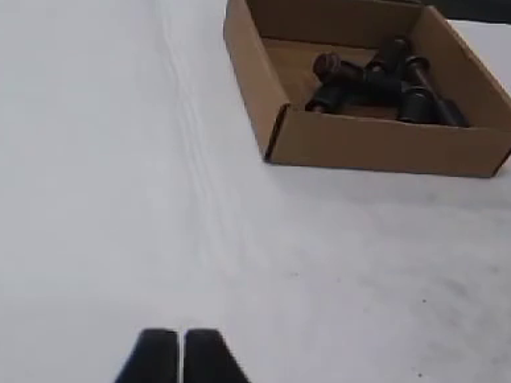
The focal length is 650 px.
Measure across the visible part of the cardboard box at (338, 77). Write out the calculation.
Physical size ~ 16.7 cm
Opposite edges: (234, 69), (506, 92)
Apparent size = sqrt((506 - 234)**2 + (92 - 69)**2) = 273 px
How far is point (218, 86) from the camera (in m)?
0.422
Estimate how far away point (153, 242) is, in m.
0.308
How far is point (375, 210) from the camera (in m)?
0.355
